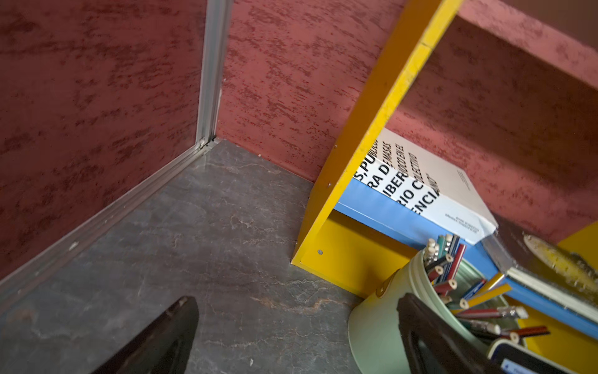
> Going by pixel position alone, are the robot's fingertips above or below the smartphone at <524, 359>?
above
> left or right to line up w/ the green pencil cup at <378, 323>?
right
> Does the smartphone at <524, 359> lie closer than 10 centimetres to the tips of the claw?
no
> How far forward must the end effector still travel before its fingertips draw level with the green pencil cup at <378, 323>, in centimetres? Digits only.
9.4
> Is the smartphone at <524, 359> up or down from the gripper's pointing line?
down
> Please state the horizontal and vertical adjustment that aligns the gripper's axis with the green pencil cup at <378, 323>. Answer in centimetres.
right by 9.9 and down by 16.6
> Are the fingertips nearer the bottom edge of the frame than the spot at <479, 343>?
no
